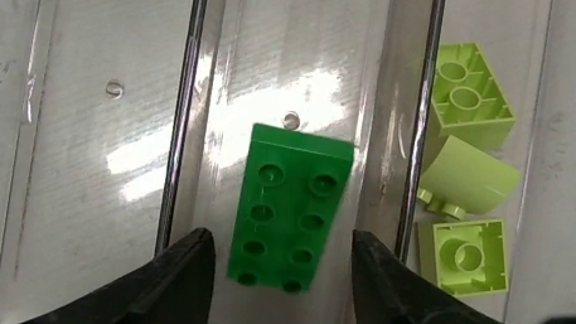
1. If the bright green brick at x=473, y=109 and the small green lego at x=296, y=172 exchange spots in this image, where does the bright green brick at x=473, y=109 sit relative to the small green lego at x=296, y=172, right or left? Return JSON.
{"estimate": "left"}
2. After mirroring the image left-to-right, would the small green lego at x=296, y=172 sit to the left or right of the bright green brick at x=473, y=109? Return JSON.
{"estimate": "right"}
